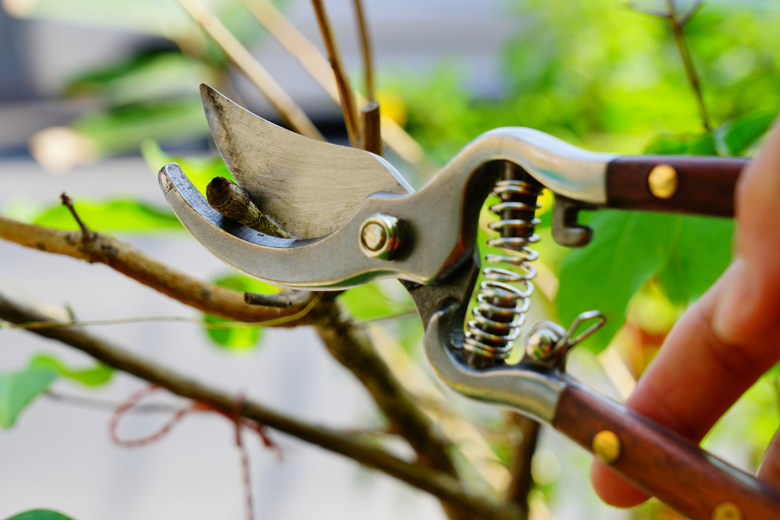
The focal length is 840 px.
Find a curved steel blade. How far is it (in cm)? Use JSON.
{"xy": [296, 169], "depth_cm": 20.8}
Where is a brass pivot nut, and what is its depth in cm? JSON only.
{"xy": [382, 236], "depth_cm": 19.2}
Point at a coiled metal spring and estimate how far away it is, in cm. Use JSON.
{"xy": [498, 281], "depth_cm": 19.9}
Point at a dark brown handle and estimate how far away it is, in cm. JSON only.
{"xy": [674, 183], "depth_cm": 17.1}
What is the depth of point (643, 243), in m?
0.24
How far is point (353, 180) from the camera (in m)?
0.20
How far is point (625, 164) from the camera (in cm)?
17.5
